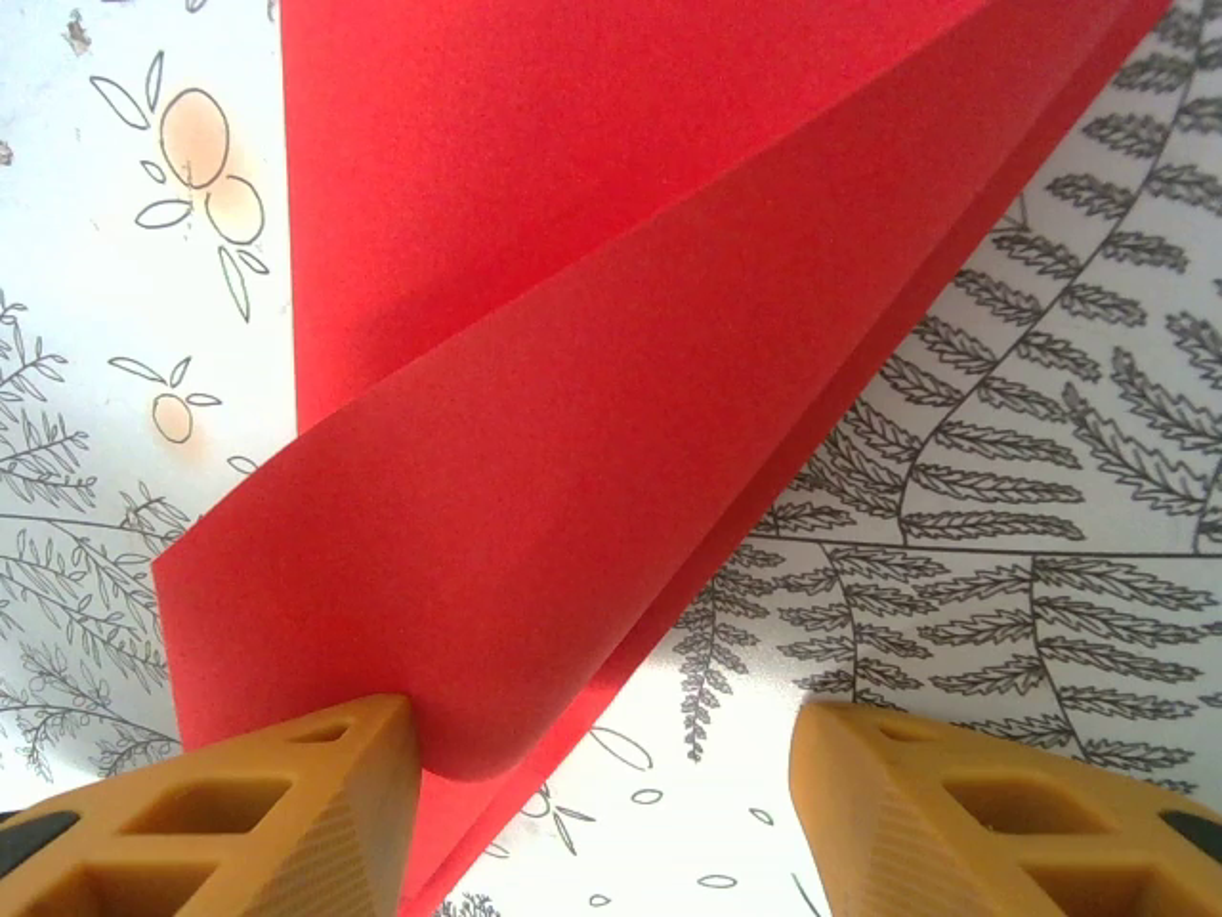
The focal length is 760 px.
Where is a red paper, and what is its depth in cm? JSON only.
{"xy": [634, 234], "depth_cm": 6.8}
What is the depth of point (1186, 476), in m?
0.067
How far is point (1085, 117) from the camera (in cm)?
6.2
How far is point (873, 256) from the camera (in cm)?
6.6
